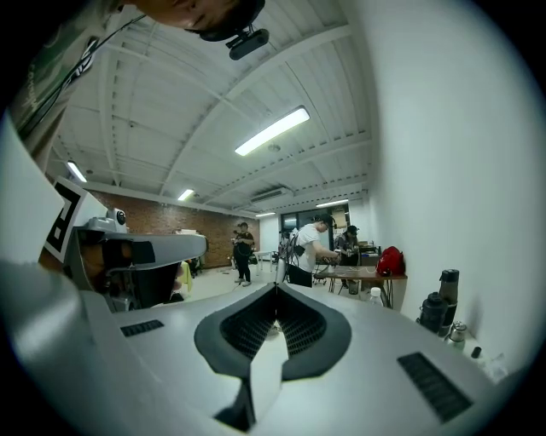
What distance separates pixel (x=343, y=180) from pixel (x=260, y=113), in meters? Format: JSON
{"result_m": 3.168}
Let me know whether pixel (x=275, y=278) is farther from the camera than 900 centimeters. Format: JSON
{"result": false}
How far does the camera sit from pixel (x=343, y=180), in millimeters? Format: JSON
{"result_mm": 3682}
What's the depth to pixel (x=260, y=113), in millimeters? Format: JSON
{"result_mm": 1570}
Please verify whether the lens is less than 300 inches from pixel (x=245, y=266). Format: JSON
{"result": true}
